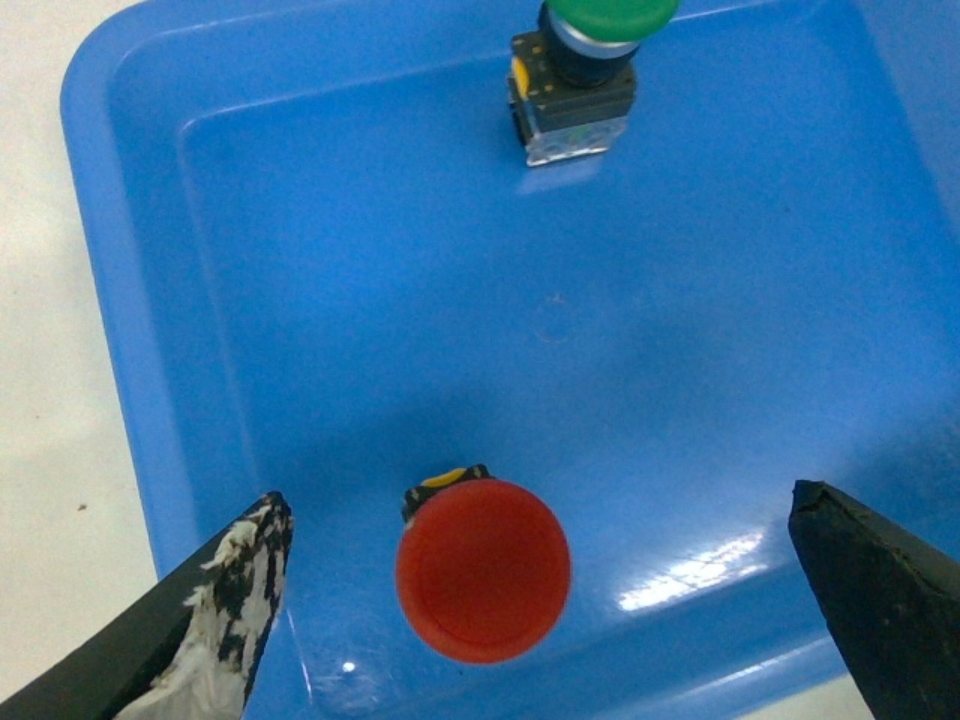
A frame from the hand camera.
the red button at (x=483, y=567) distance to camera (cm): 12.9
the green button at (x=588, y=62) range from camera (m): 0.171
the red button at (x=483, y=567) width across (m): 0.038
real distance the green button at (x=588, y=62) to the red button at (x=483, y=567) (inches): 5.5
